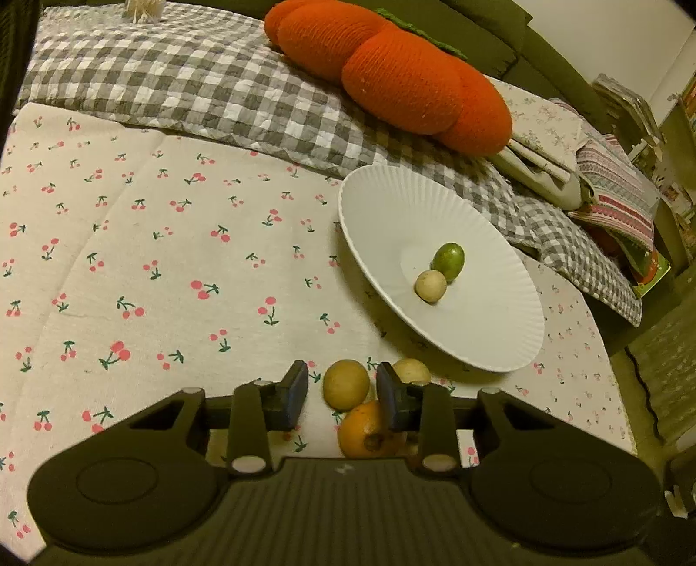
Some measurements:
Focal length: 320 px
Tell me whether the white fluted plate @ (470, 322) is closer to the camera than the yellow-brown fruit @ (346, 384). no
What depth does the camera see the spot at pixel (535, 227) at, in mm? That's 468 mm.
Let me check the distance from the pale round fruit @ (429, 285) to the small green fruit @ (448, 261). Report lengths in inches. Looks like 1.4 in.
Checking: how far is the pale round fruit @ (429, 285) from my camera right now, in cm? The depth is 23.6 cm.
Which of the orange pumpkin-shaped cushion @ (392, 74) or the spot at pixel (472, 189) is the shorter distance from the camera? The orange pumpkin-shaped cushion @ (392, 74) is closest.
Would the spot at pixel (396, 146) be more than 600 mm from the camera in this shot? no
